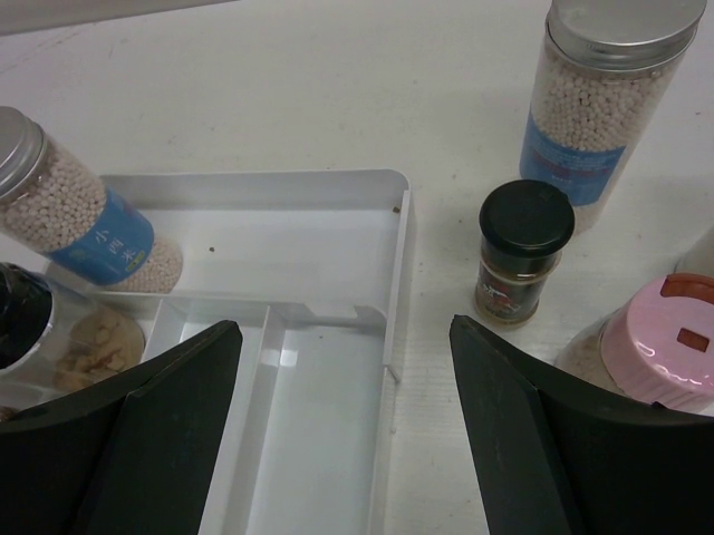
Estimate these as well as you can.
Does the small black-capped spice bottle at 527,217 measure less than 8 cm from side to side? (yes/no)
Yes.
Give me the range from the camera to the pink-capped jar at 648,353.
The depth of the pink-capped jar at 648,353 is 15.8 cm.
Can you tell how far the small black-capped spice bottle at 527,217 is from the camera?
From the lens, the small black-capped spice bottle at 527,217 is about 19.4 cm away.
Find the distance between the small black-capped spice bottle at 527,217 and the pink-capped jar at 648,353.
The 3D distance between the small black-capped spice bottle at 527,217 and the pink-capped jar at 648,353 comes to 7.2 cm.
